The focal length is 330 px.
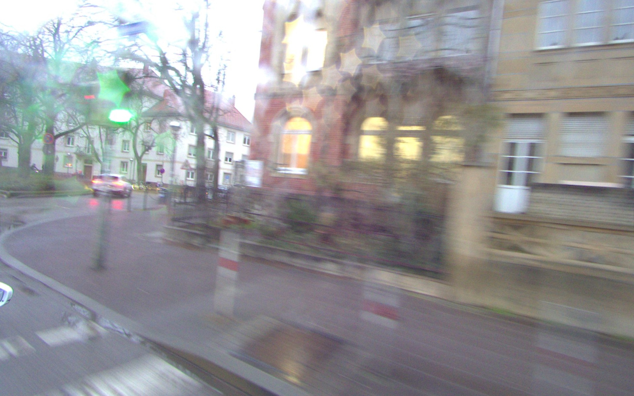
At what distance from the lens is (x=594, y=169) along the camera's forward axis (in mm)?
8982

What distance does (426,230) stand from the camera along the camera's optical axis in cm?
565

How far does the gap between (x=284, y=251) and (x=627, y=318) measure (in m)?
5.07

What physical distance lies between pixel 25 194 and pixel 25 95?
6244 millimetres

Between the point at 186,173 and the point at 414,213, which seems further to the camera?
the point at 186,173

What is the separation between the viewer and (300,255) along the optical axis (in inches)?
243

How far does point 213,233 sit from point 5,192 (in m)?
15.5

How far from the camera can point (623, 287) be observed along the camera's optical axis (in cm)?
405

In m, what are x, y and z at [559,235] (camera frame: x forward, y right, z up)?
(4.41, 3.26, -0.37)

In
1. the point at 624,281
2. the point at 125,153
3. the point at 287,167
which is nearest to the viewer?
the point at 624,281

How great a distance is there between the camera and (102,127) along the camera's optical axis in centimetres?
509

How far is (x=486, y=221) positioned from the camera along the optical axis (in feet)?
15.8

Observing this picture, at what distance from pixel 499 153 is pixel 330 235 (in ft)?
20.6

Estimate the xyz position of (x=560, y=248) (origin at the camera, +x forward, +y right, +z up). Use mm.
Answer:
(4404, 3279, -545)

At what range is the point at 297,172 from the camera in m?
13.3

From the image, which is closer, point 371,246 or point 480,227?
point 480,227

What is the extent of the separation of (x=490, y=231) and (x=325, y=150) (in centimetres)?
637

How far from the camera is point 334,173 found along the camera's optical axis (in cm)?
1016

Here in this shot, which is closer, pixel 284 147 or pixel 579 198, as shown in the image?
pixel 579 198

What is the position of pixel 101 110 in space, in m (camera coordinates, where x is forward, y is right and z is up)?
(5.20, -3.46, 1.49)

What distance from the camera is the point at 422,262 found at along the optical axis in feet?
18.0

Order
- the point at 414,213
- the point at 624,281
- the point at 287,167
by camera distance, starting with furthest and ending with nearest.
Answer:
the point at 287,167
the point at 414,213
the point at 624,281

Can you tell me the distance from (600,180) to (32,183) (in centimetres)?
2531
